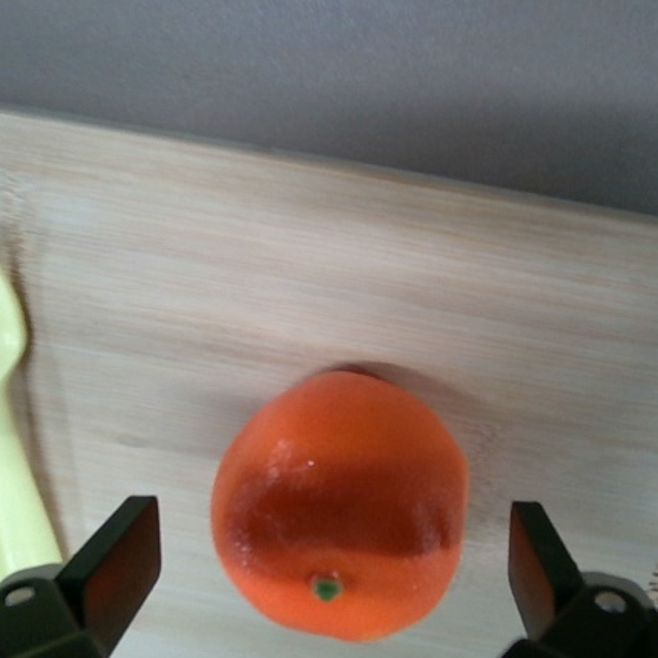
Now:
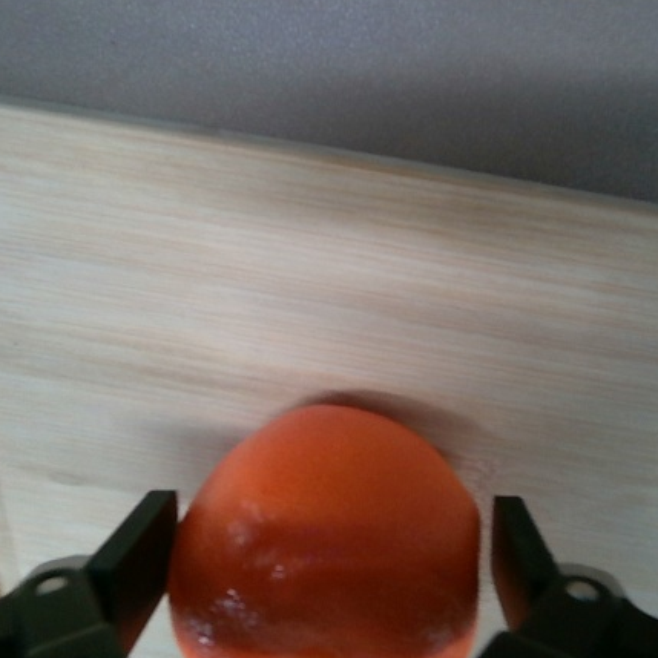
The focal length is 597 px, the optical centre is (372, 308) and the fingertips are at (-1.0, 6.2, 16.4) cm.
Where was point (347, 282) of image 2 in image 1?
[375, 274]
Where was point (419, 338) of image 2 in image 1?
[433, 320]
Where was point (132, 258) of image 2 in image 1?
[198, 252]
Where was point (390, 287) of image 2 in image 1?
[410, 278]
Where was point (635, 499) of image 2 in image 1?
[613, 459]
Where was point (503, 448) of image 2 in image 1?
[502, 415]
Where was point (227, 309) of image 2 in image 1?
[275, 295]
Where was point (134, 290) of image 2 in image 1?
[198, 279]
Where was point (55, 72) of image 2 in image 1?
[139, 100]
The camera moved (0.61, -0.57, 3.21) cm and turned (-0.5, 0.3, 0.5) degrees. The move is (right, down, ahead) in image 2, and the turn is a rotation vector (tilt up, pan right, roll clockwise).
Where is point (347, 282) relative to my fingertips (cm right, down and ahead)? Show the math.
Same point in image 1: (375, 274)
Lens distortion: small
Without the rotation = (375, 274) rotated by (0.5, -0.3, -0.5) degrees = (372, 269)
Shift in x = 372 − 347 = 25 px
Pixels from centre = 372 − 372 = 0 px
Depth = (focal length × move right − pixels from centre × move ahead) / shift = (597 × 0.61 − 0 × 3.21) / 25 = (364.17 − 0) / 25 = 364.17 / 25 = 14.6 cm
Right of the camera = (x − centre x) × depth / focal length = (347 − 372) × 14.6 / 597 = -0.6 cm
Down from the camera = (y − centre y) × depth / focal length = (282 − 308) × 14.6 / 597 = -0.6 cm
Offset = (right, down, depth) − fingertips = (-0.6, -0.6, 14.6) − (-1.0, 6.2, 16.4) = (0.4, -6.8, -1.8) cm
Between the fingers? no
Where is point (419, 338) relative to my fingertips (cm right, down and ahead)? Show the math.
Same point in image 1: (433, 320)
Lens distortion: small
Without the rotation = (433, 320) rotated by (0.5, -0.3, -0.5) degrees = (430, 314)
Shift in y = 314 − 338 = -24 px
Pixels from centre = 314 − 308 = 6 px
Depth = (focal length × move down − pixels from centre × move ahead) / shift = (597 × (-0.57) − 6 × 3.21) / (-24) = (-340.29 − 19.26) / (-24) = -359.55 / (-24) = 15.0 cm
Right of the camera = (x − centre x) × depth / focal length = (419 − 372) × 15.0 / 597 = 1.2 cm
Down from the camera = (y − centre y) × depth / focal length = (338 − 308) × 15.0 / 597 = 0.8 cm
Offset = (right, down, depth) − fingertips = (1.2, 0.8, 15.0) − (-1.0, 6.2, 16.4) = (2.2, -5.4, -1.4) cm
Between the fingers? no
